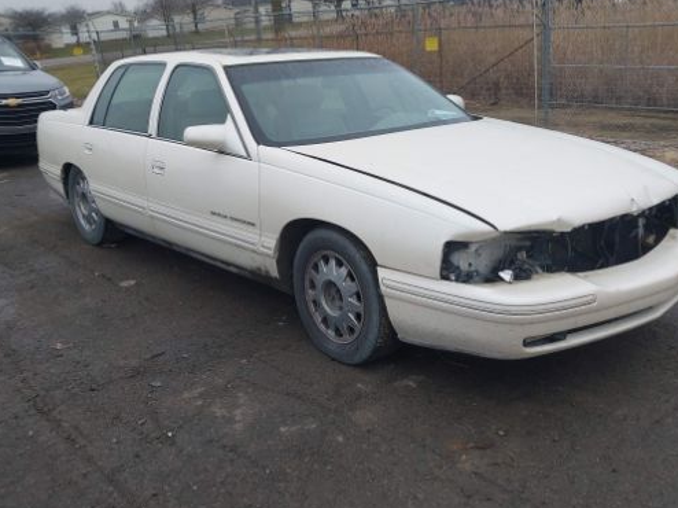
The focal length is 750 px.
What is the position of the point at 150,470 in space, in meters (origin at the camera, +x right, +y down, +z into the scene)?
(-0.76, 0.87, 3.02)

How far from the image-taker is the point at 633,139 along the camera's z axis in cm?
1000

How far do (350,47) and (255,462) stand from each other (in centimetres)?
1509

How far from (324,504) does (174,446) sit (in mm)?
785

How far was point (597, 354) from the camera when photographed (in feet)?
12.5

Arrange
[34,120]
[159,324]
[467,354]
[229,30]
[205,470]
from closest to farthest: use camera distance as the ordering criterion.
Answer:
[205,470] → [467,354] → [159,324] → [34,120] → [229,30]

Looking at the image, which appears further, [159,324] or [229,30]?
[229,30]

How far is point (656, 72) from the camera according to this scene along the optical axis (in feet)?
39.2

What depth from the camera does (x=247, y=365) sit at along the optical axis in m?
3.91

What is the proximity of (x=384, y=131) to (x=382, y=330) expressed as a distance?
1.37 metres

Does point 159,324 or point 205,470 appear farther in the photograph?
point 159,324

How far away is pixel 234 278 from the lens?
5.28 meters

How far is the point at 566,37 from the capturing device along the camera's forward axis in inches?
515

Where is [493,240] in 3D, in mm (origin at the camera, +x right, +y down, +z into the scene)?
(644, -54, 3112)

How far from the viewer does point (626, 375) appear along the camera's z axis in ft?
11.8

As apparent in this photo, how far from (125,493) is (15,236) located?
15.0 feet

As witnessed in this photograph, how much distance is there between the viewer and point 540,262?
10.5 ft

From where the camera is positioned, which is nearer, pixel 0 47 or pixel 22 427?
pixel 22 427

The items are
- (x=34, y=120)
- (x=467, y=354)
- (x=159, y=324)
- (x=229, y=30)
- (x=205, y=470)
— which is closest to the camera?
(x=205, y=470)

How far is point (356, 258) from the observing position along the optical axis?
3535 mm

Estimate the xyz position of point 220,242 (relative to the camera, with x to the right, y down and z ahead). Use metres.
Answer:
(-0.70, -0.07, 4.40)

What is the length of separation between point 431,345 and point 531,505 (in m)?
0.88

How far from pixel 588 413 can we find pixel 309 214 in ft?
5.22
